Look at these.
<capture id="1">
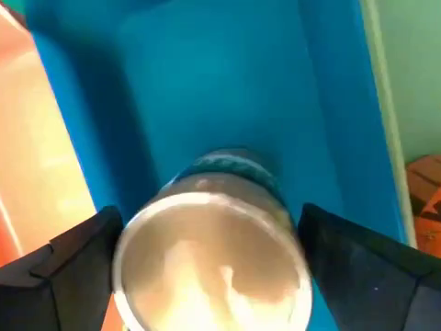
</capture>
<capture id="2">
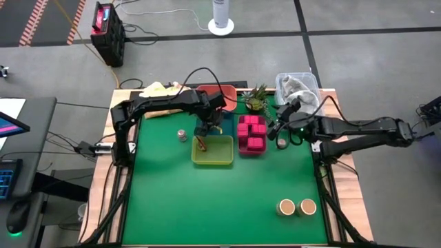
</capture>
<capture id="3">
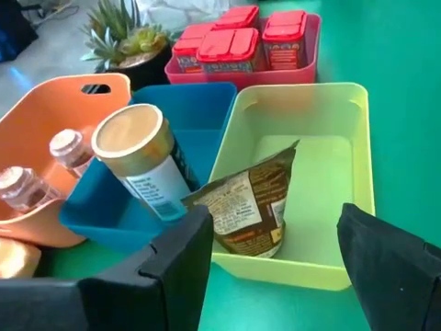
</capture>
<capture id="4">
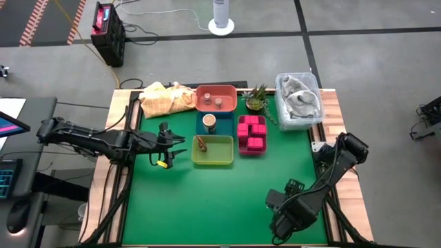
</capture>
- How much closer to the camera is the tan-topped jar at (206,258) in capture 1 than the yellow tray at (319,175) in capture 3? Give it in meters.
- 0.243 meters
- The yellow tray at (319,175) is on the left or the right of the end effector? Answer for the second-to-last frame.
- right
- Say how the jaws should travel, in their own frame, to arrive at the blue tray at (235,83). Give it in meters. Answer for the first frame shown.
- 0.020 meters right, 0.043 meters up and 0.084 meters forward
